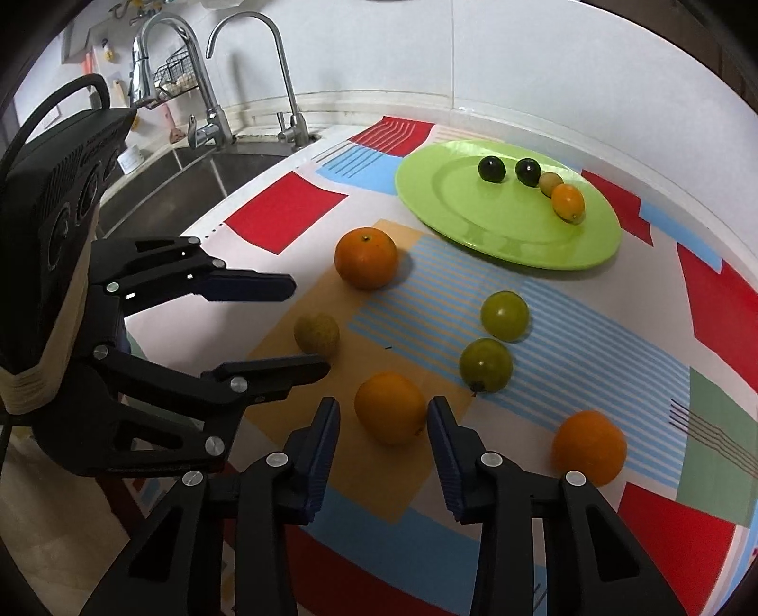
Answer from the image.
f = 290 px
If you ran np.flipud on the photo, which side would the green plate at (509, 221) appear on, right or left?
right
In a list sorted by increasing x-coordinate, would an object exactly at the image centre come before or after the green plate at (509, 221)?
before
